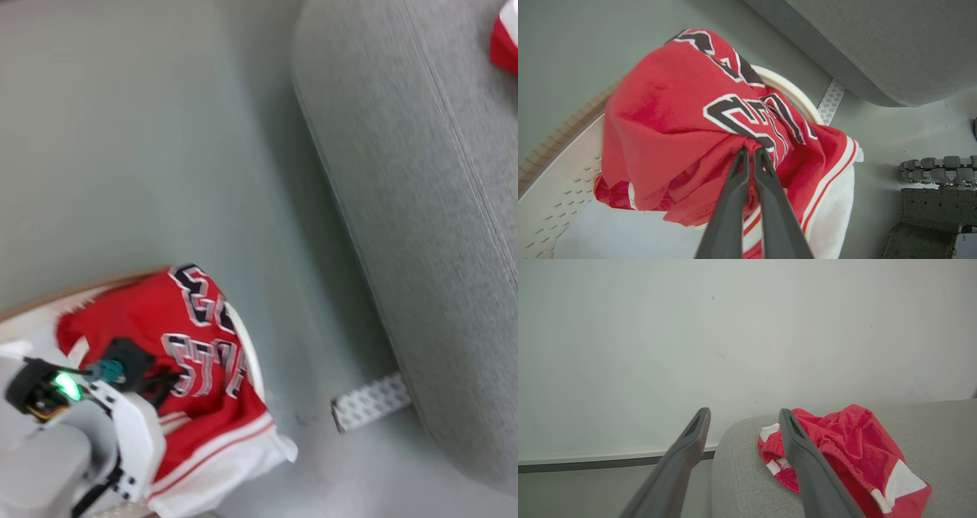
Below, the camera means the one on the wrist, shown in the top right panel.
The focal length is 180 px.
(1) At what distance from the camera does the red jersey at (668, 108) appear? [cm]
Solution: About 9.7 centimetres
(2) What's the distance from my viewpoint to the plain pale cloth at (617, 234)? [cm]
Solution: About 18.5 centimetres
(3) Which is more close to camera, the basket at (557, 187) or pixel (701, 65)?
Solution: Pixel (701, 65)
